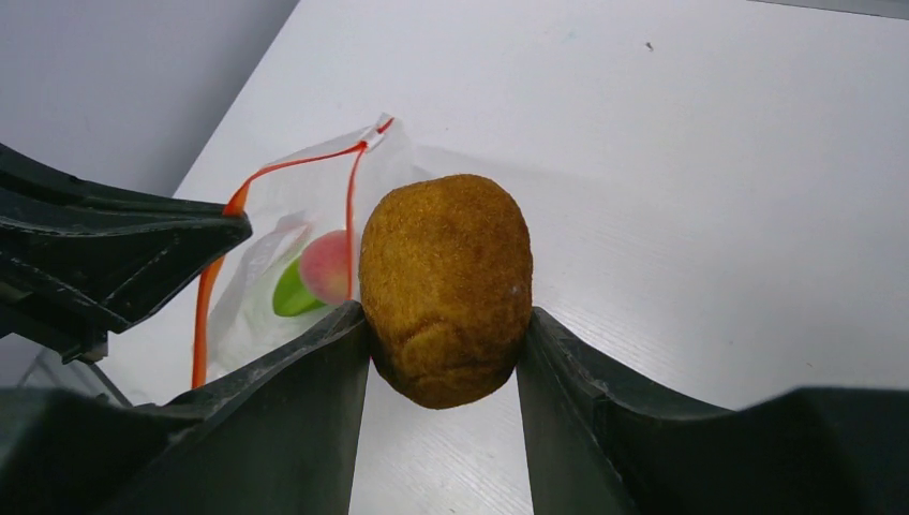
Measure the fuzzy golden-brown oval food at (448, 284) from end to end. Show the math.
Real size ≈ 5.9 cm
Endpoints: (428, 181), (472, 402)
Size in pixels = √((472 - 428)² + (402 - 181)²) = 225 px
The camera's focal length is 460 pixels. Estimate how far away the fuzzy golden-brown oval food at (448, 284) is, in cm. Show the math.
Depth = focal length × real size / size in pixels = 460 × 5.9 / 225 = 12.1 cm
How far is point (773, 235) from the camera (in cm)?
37.6
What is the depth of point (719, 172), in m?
0.41
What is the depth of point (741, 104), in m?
0.42
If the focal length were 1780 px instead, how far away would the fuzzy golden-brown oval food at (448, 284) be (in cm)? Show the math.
Depth = focal length × real size / size in pixels = 1780 × 5.9 / 225 = 46.7 cm
